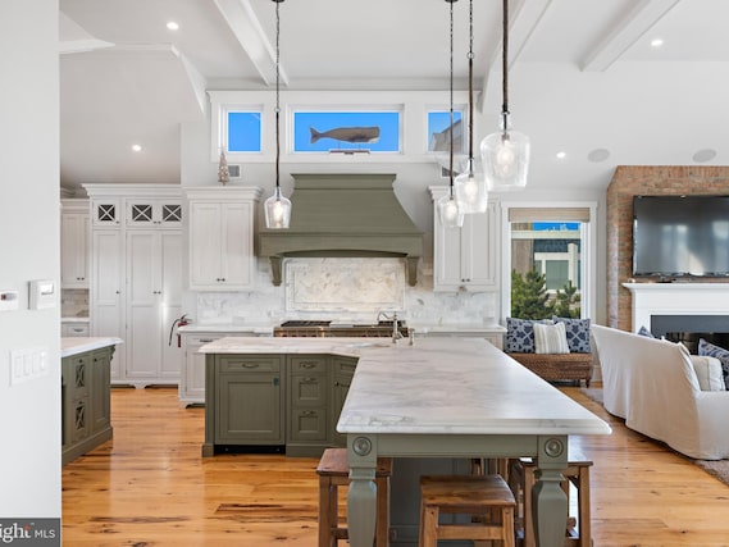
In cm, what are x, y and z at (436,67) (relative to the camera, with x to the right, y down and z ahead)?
(76, -217, 596)

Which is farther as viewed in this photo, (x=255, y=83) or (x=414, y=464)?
(x=255, y=83)

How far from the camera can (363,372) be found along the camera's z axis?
2828 millimetres

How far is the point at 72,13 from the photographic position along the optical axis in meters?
4.83

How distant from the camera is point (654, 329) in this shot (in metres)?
6.87

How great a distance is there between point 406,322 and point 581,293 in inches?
101

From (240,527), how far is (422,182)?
13.9ft

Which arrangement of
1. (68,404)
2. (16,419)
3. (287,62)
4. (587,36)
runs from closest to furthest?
(16,419)
(68,404)
(587,36)
(287,62)

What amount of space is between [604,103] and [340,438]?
4469mm

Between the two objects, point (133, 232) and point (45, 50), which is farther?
point (133, 232)

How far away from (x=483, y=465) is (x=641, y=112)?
480 centimetres

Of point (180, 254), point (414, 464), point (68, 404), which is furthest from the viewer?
point (180, 254)

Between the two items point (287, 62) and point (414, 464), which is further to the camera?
point (287, 62)

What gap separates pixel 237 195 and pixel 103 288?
7.41 feet

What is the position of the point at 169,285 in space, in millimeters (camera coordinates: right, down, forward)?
(-2344, 139, 6935)

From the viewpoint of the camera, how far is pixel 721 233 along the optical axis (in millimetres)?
6780

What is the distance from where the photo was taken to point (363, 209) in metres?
6.03

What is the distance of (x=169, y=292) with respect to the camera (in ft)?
22.8

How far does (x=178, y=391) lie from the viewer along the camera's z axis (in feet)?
21.4

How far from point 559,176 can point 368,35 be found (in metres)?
3.09

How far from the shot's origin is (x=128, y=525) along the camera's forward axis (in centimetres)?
313

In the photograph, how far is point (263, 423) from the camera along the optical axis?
4.33 metres

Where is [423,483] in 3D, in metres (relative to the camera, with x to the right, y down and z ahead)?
(0.22, 0.79, 2.13)
